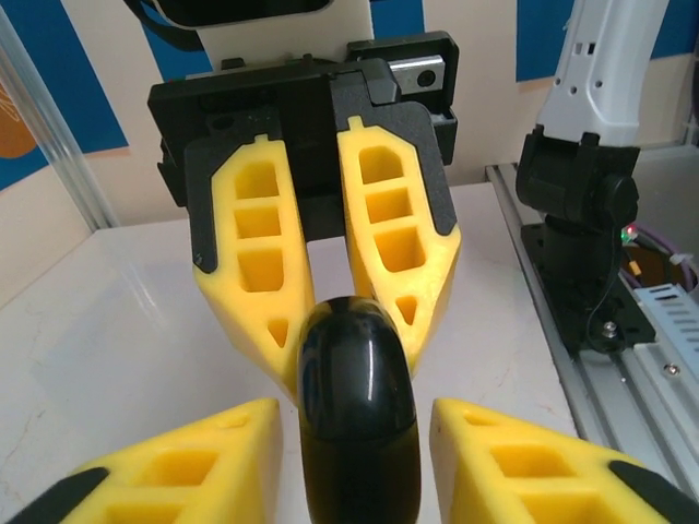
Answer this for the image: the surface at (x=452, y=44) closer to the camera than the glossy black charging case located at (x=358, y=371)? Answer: No
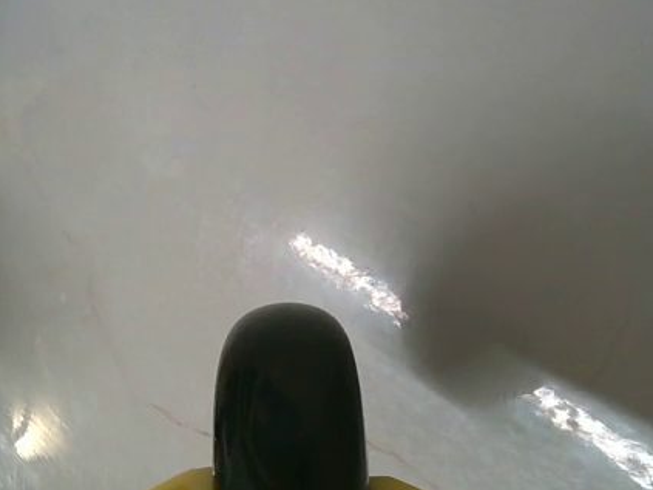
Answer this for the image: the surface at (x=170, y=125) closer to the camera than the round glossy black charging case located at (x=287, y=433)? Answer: No
